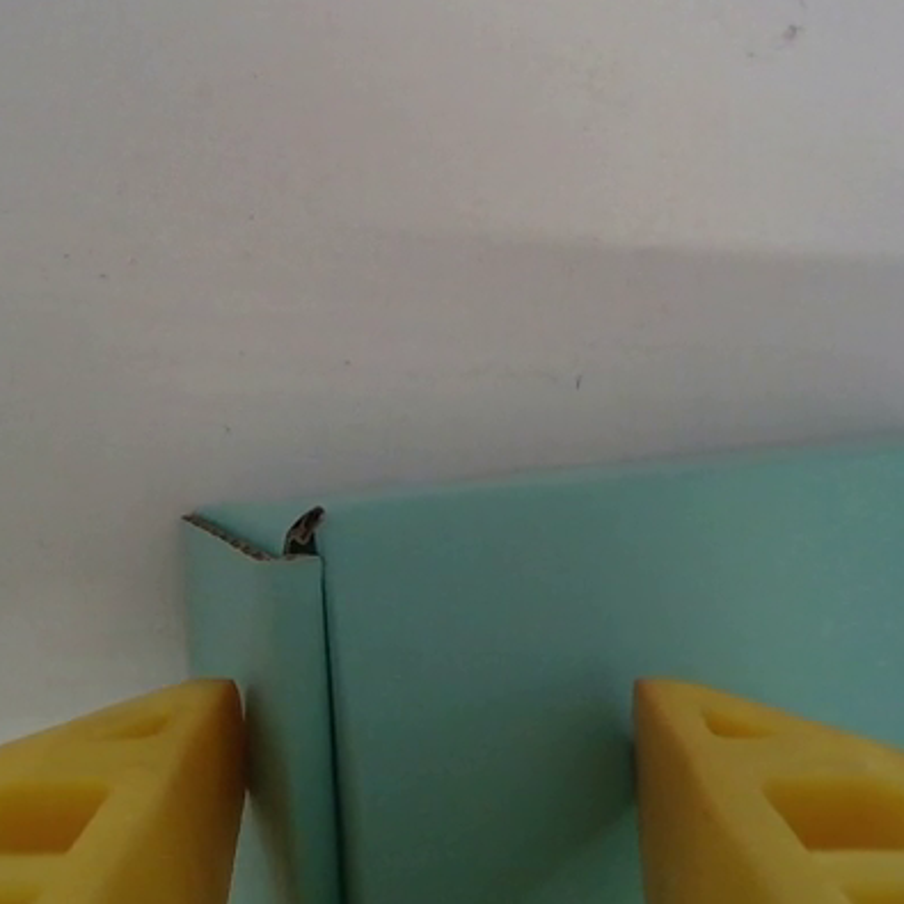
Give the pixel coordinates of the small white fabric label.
I don't see a small white fabric label.
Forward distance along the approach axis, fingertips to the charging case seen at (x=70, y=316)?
I can't tell, because I don't see any charging case.
Point to the paper box.
(x=735, y=623)
